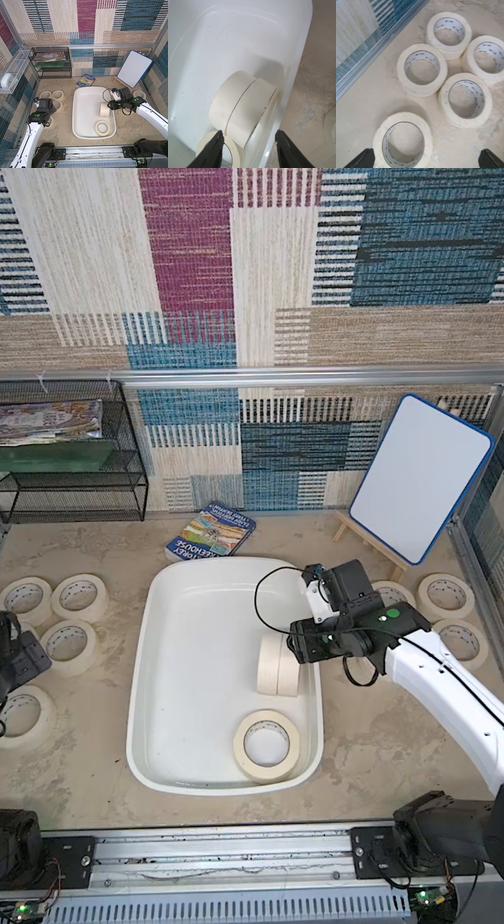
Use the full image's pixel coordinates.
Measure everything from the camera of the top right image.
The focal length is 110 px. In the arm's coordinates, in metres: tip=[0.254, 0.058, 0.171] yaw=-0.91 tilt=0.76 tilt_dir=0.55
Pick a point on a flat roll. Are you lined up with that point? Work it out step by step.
Flat roll: at (402, 114)
Going straight down, the gripper lands at: (422, 138)
Error right in the image ≈ -0.039 m
Error up in the image ≈ 0.043 m
Image right, in the arm's axes = (cos(yaw), sin(yaw)) = (cos(-0.91), sin(-0.91)) = (0.614, -0.790)
Image up, in the arm's axes = (-sin(yaw), cos(yaw)) = (0.790, 0.614)
Move = error right × image right + error up × image up = -0.039 × (0.614, -0.790) + 0.043 × (0.790, 0.614) = (0.010, 0.057) m
New position = tip + move = (0.254, 0.058) + (0.010, 0.057) = (0.264, 0.115) m
Distance to move = √(0.010² + 0.057²) = 0.058 m
Lined up (within 0.02 m)? 0.058 ≥ 0.02, so no
